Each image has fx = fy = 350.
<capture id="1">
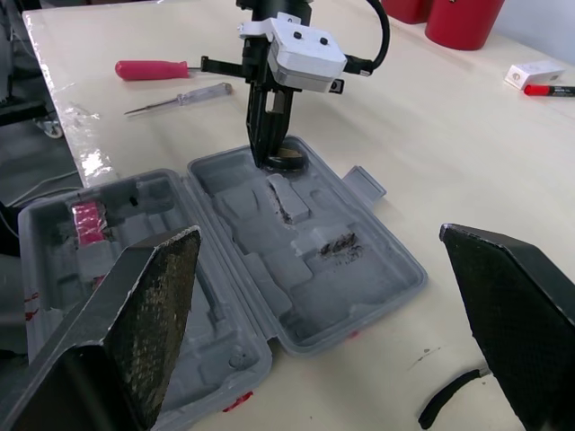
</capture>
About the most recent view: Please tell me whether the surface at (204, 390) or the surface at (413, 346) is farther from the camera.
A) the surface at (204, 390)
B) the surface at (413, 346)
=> B
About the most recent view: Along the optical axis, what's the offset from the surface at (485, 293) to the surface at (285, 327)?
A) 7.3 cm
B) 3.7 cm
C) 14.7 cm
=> C
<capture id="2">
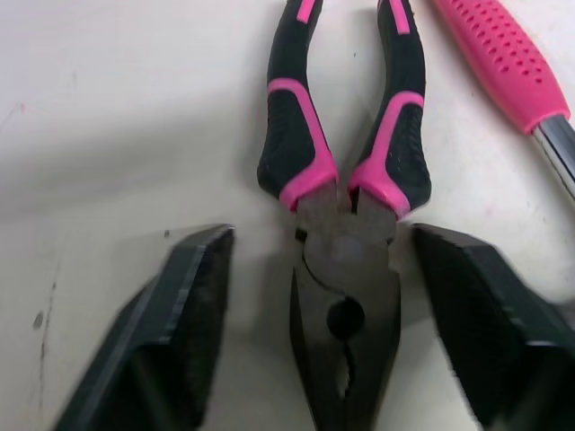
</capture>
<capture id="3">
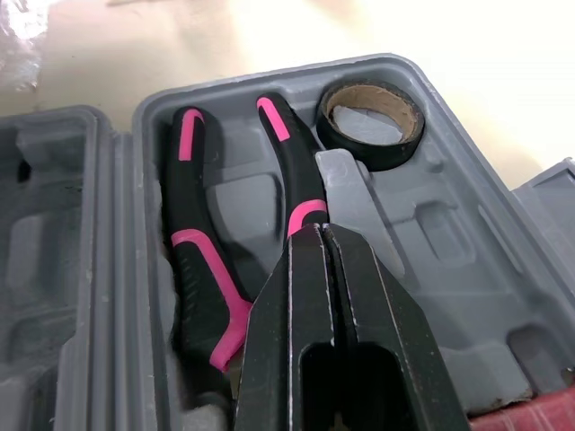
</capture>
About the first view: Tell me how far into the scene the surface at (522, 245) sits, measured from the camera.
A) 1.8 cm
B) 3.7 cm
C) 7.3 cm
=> C
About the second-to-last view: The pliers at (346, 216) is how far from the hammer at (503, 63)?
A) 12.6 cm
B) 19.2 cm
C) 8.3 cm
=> C
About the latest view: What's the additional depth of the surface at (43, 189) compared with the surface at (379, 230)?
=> 2.0 cm
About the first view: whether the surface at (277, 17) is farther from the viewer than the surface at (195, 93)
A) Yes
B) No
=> B
